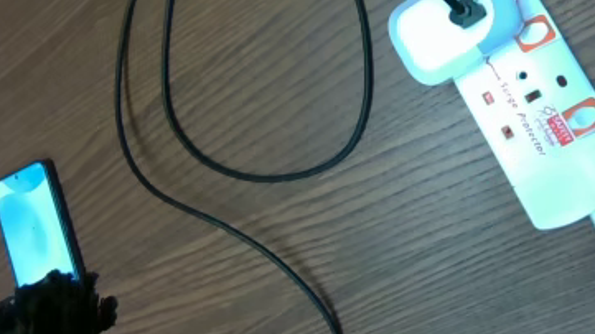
Q1. how much left or right till im lined up with the white adapter at [501, 53]
A1. 8.2 centimeters right

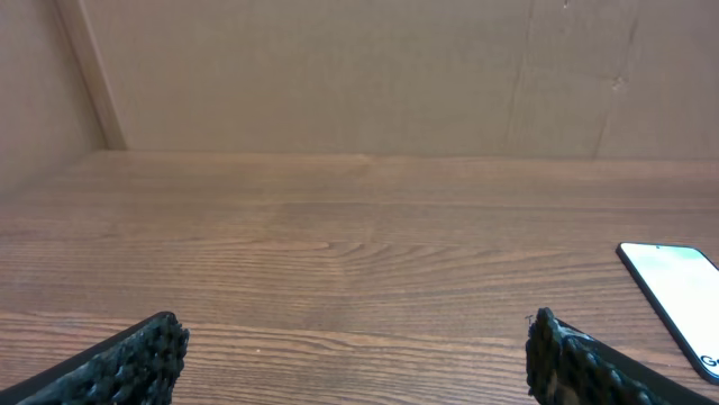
Q2. how much left or right till im lined up with the phone at [675, 275]
A2. 29.5 centimeters right

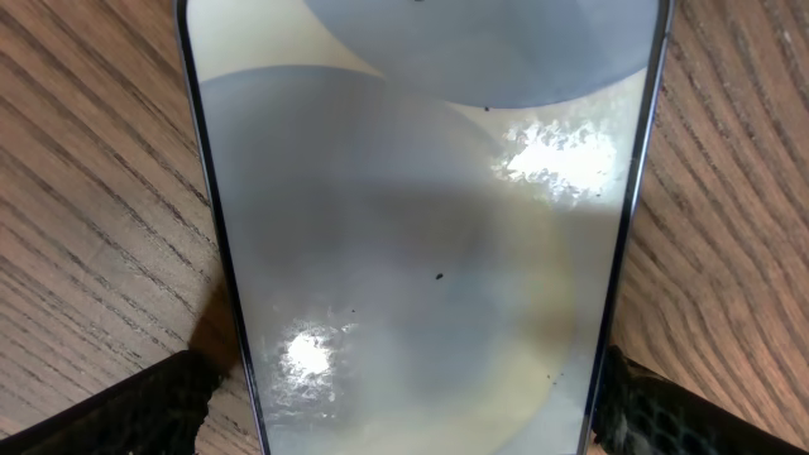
Q3. how much left or right till im lined up with the phone at [422, 127]
A3. 0.4 centimeters right

